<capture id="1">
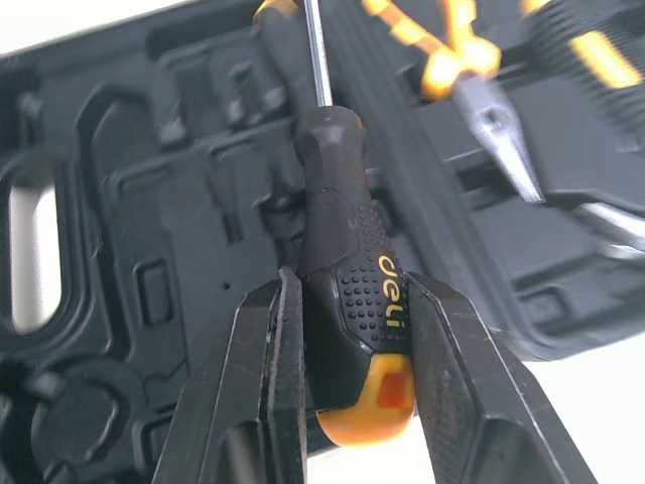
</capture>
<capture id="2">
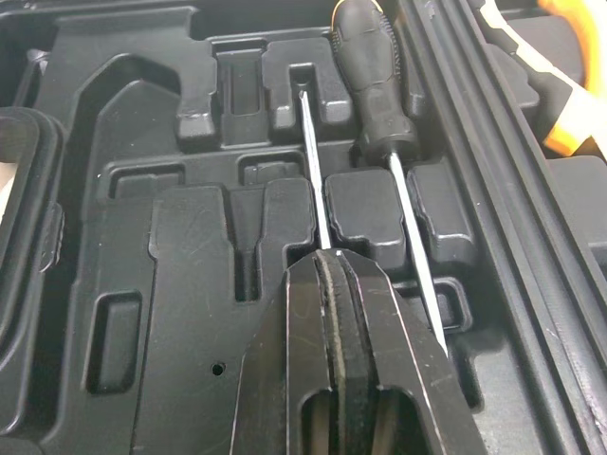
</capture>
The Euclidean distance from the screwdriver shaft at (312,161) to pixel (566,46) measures 12cm.
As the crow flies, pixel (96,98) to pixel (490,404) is 17cm.
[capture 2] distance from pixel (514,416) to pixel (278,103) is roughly 12cm
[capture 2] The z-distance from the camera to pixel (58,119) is 14cm.
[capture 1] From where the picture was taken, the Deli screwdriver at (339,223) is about 10cm away.
